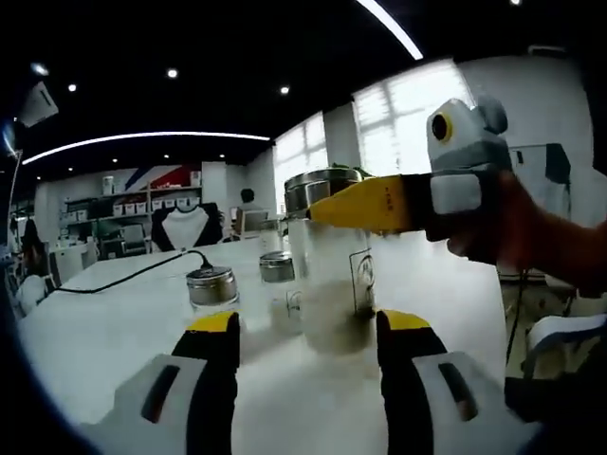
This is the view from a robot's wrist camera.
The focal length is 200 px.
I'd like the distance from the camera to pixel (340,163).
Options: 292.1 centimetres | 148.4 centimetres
292.1 centimetres
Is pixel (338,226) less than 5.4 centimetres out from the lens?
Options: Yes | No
No
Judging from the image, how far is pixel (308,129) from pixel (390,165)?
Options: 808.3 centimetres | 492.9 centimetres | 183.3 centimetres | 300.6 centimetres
183.3 centimetres
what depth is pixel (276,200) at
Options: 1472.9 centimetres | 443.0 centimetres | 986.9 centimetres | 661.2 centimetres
443.0 centimetres
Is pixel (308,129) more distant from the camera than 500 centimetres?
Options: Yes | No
No
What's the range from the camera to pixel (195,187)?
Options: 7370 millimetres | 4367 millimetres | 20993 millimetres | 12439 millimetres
4367 millimetres
